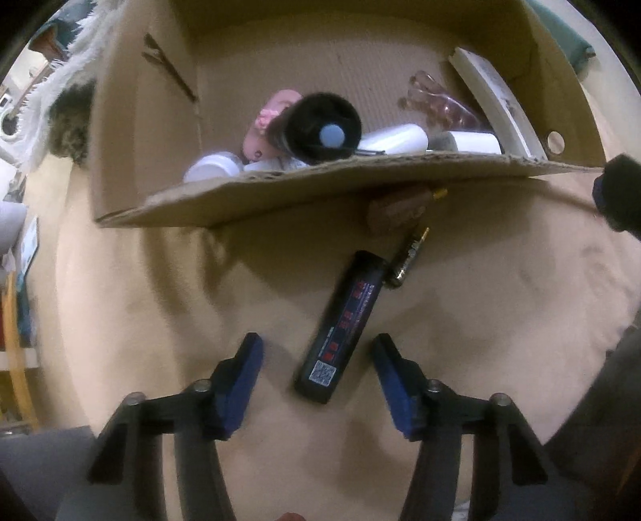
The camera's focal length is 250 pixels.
[request] depth check: the tan blanket at column 140, row 321 vs the spot at column 418, row 428, which is farther
[reply] the tan blanket at column 140, row 321
[request] I need the actual distance from the tan blanket at column 140, row 321 to the flat black battery pack at column 341, row 331, not the on-screen one.
[reply] approx. 120 mm
[request] Estimate how far the spot at column 321, row 226 lies from the spot at column 434, row 254 in the physical scene.
[reply] approx. 68 mm
[request] Now find how far the spot at column 418, row 428 is from the spot at column 186, row 95.
[reply] approx. 203 mm
